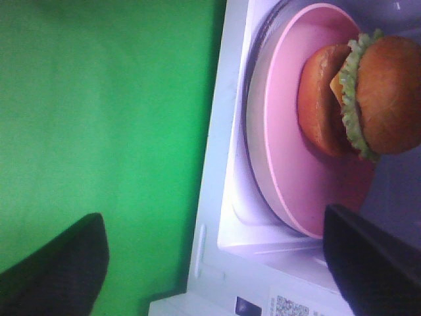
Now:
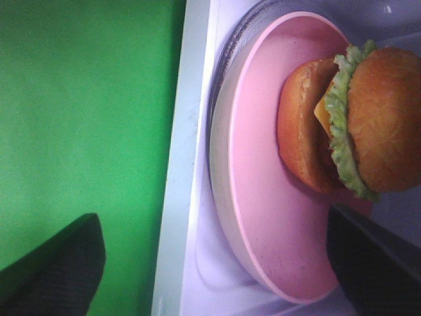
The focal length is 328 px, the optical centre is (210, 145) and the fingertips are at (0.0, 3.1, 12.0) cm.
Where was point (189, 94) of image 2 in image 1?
[229, 67]
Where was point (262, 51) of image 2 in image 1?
[289, 35]
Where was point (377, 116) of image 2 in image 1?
[380, 88]
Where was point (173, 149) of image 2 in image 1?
[214, 112]
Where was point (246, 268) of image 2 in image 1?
[273, 208]
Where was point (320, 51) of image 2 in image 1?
[336, 37]
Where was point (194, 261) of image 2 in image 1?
[230, 198]
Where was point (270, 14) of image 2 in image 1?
[297, 5]
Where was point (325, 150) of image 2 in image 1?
[337, 117]
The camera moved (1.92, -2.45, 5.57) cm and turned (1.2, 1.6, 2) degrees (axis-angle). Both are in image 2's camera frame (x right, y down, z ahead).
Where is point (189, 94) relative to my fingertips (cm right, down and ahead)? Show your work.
In image 1: (229, 67)
Lens distortion: small
Without the rotation = (229, 67) rotated by (-1.2, -1.6, -2) degrees = (217, 74)
Parallax in x = 217 − 189 = 28 px
Pixels from centre = 217 − 210 = 7 px
Depth = (focal length × move right − pixels from centre × move ahead) ÷ parallax = (328 × 1.92 − 7 × 5.57) ÷ 28 = (629.76 − 38.99) ÷ 28 = 590.77 ÷ 28 = 21.1 cm
Right of the camera = (x − centre x) × depth ÷ focal length = (189 − 210) × 21.1 ÷ 328 = -1.4 cm
Down from the camera = (y − centre y) × depth ÷ focal length = (94 − 145) × 21.1 ÷ 328 = -3.3 cm
From the fingertips = (right, down, depth) − fingertips = (-1.4, -3.3, 21.1) − (0.0, 3.1, 12.0) = (-1.4, -6.4, 9.1) cm
If I closed now, would that point be between the fingertips? no
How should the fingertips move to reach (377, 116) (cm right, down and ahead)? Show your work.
In image 1: (380, 88)
Lens distortion: small
Without the rotation = (380, 88) rotated by (-1.2, -1.6, -2) degrees = (366, 90)
Parallax in y = 90 − 116 = -26 px
Pixels from centre = 90 − 145 = -55 px
Depth = (focal length × move down − pixels from centre × move ahead) ÷ parallax = (328 × (-2.45) − (-55) × 5.57) ÷ (-26) = (-803.6 − (-306.35)) ÷ (-26) = -497.25 ÷ (-26) = 19.1 cm
Right of the camera = (x − centre x) × depth ÷ focal length = (377 − 210) × 19.1 ÷ 328 = 9.7 cm
Down from the camera = (y − centre y) × depth ÷ focal length = (116 − 145) × 19.1 ÷ 328 = -1.7 cm
From the fingertips = (right, down, depth) − fingertips = (9.7, -1.7, 19.1) − (0.0, 3.1, 12.0) = (9.7, -4.8, 7.1) cm
If I closed now, would that point be between the fingertips? no
